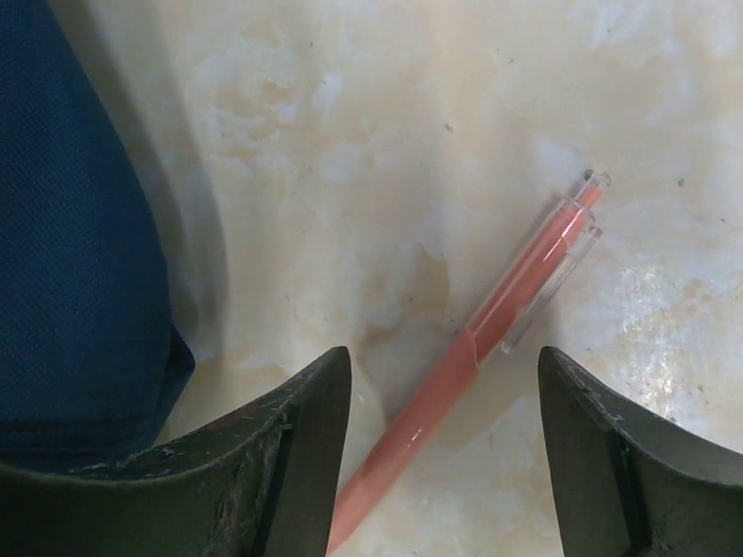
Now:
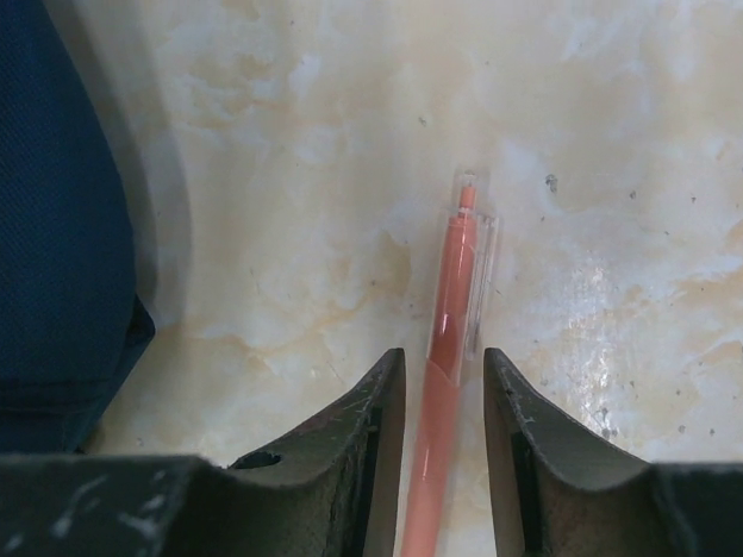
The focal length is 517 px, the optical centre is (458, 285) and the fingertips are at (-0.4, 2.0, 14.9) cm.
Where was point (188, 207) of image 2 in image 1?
[222, 239]
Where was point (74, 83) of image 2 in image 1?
[105, 124]
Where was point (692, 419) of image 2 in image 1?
out of view
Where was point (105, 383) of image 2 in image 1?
[147, 420]
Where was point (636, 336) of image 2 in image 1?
[700, 335]
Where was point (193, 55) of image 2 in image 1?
[218, 87]
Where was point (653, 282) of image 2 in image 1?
[713, 275]
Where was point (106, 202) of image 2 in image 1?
[139, 238]
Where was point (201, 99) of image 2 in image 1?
[229, 130]
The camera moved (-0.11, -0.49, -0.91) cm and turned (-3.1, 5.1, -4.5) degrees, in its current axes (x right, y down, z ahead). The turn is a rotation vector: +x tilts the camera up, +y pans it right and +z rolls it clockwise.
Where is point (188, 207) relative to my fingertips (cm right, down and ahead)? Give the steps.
Same point in image 1: (222, 239)
Lens distortion: small
With the camera's turn undone = (222, 239) rotated by (3.1, -5.1, 4.5) degrees = (168, 187)
Shift in x = 168 − 188 = -20 px
Pixels from centre = 168 − 458 = -290 px
Depth = (focal length × move right − pixels from centre × move ahead) ÷ shift = (517 × (-0.11) − (-290) × (-0.91)) ÷ (-20) = (-56.87 − 263.9) ÷ (-20) = -320.77 ÷ (-20) = 16.0 cm
Right of the camera = (x − centre x) × depth ÷ focal length = (188 − 458) × 16.0 ÷ 517 = -8.4 cm
Down from the camera = (y − centre y) × depth ÷ focal length = (207 − 285) × 16.0 ÷ 517 = -2.4 cm
Offset = (right, down, depth) − fingertips = (-8.4, -2.4, 16.0) − (-0.4, 2.0, 14.9) = (-8.0, -4.4, 1.1) cm
Between the fingers? no
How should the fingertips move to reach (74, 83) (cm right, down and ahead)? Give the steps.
Same point in image 1: (105, 124)
Lens distortion: small
With the camera's turn undone = (105, 124) rotated by (3.1, -5.1, 4.5) degrees = (41, 49)
Shift in y = 49 − 83 = -34 px
Pixels from centre = 49 − 285 = -236 px
Depth = (focal length × move down − pixels from centre × move ahead) ÷ shift = (517 × (-0.49) − (-236) × (-0.91)) ÷ (-34) = (-253.33 − 214.76) ÷ (-34) = -468.09 ÷ (-34) = 13.8 cm
Right of the camera ≈ -10.4 cm
Down from the camera ≈ -5.5 cm
Offset = (right, down, depth) − fingertips = (-10.4, -5.5, 13.8) − (-0.4, 2.0, 14.9) = (-10.0, -7.5, -1.1) cm
Between the fingers? no
